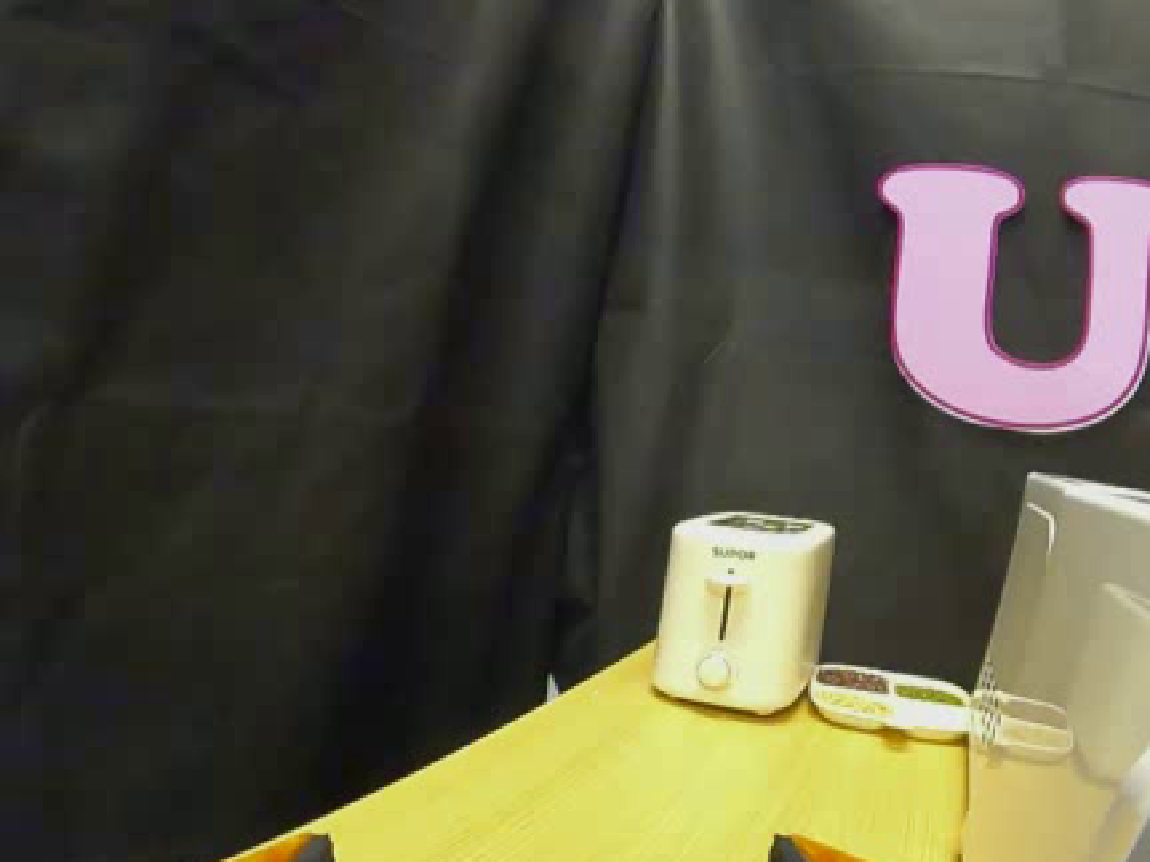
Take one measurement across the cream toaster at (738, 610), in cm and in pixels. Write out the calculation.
Actual size: about 13.3 cm
Edge pixels: (661, 599), (822, 624)
Apparent size = sqrt((822 - 661)^2 + (624 - 599)^2) = 163 px
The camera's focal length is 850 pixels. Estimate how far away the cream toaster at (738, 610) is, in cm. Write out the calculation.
Distance from the camera = focal length * actual size / apparent size = 850 * 13.3 / 163 = 69.4 cm
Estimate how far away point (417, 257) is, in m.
0.679
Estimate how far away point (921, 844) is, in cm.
42.9
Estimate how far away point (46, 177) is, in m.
0.404
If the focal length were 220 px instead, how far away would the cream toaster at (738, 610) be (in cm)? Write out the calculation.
Distance from the camera = focal length * actual size / apparent size = 220 * 13.3 / 163 = 18.0 cm
